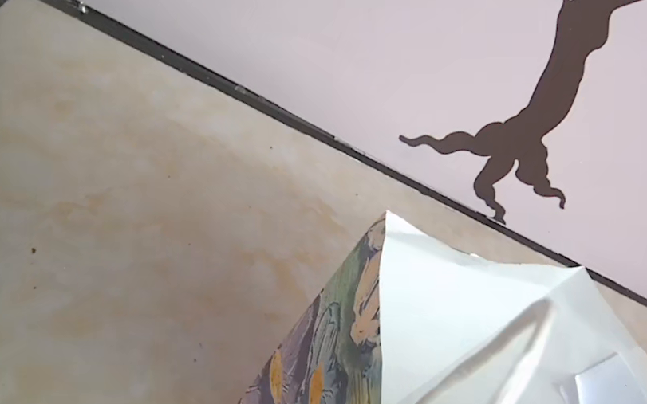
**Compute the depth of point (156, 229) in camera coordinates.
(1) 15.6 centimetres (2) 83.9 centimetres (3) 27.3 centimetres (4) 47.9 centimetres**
4

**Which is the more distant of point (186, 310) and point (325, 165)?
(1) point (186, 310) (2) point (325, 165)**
2

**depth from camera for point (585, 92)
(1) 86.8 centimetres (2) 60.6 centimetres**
2

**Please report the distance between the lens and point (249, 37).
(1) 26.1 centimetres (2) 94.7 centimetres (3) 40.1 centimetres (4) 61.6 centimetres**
4

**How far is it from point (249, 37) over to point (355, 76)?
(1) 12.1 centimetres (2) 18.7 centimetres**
1

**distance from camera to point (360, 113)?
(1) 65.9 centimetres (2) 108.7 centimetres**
1

